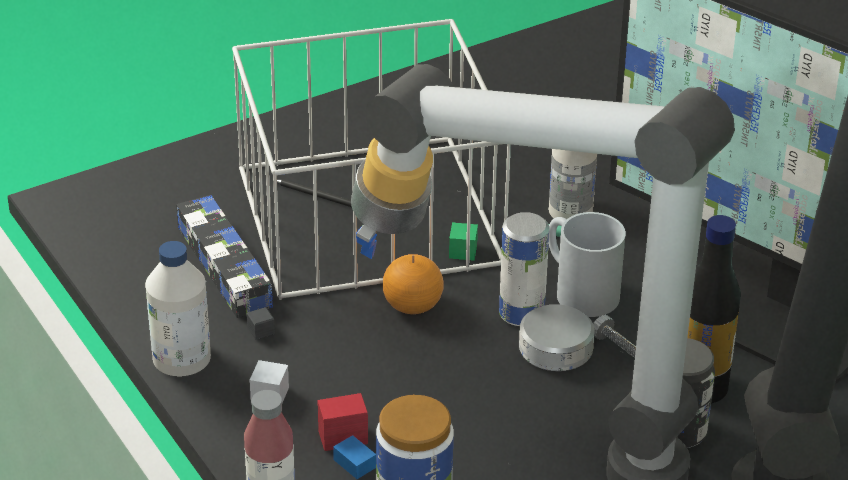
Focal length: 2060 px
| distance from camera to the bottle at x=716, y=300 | 7.2 ft. |
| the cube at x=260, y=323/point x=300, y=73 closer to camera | The cube at x=260, y=323. |
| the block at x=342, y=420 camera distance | 7.2 ft. |
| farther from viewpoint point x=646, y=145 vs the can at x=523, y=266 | The can at x=523, y=266. |
